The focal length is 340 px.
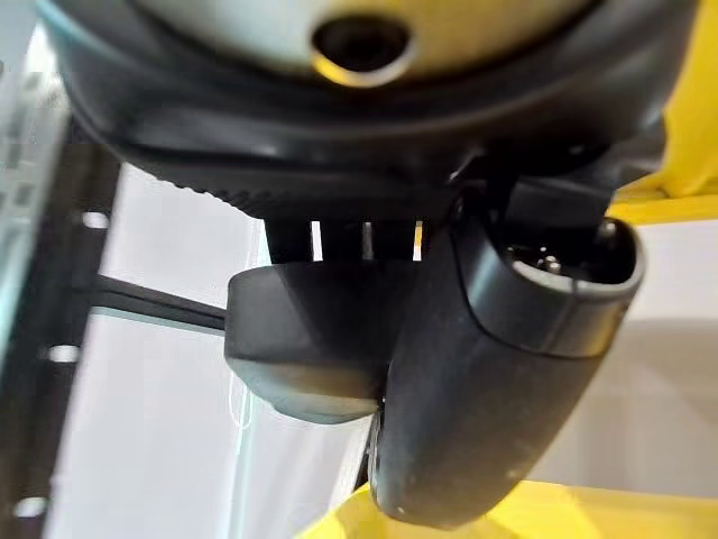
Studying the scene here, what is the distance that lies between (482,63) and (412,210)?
3.0 centimetres

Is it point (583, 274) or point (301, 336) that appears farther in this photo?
point (301, 336)

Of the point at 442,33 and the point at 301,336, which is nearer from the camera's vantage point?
the point at 442,33

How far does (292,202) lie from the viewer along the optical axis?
0.070 metres

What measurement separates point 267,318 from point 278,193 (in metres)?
0.044

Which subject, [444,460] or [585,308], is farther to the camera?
[444,460]

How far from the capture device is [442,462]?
3.10 inches

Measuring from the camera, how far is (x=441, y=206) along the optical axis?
64 millimetres

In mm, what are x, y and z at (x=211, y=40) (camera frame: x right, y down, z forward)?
(-21, -30, 43)

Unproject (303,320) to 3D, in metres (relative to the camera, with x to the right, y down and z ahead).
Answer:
(-0.021, 0.010, 0.094)

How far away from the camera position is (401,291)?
0.302ft

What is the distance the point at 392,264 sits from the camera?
0.097 m

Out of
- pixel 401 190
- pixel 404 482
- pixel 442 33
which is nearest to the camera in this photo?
pixel 442 33

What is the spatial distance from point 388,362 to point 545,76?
66mm

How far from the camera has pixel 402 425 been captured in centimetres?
8.0

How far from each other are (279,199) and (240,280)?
4.5cm

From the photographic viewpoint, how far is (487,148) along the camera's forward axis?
51mm

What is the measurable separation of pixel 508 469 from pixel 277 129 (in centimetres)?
8.3

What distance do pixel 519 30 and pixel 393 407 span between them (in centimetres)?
7.4

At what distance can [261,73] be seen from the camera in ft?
0.151

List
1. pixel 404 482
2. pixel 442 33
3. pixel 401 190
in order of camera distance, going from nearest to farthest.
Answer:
1. pixel 442 33
2. pixel 401 190
3. pixel 404 482

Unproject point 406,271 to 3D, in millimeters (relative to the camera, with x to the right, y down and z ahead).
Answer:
(8, -3, 95)

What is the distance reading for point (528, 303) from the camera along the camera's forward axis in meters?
0.052
